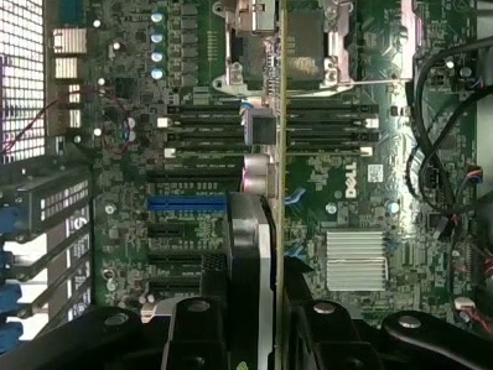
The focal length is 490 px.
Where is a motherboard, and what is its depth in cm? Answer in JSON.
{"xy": [164, 87], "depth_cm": 36.2}
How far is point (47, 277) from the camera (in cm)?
28.4
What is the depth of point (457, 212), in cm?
35.1
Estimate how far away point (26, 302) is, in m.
0.265
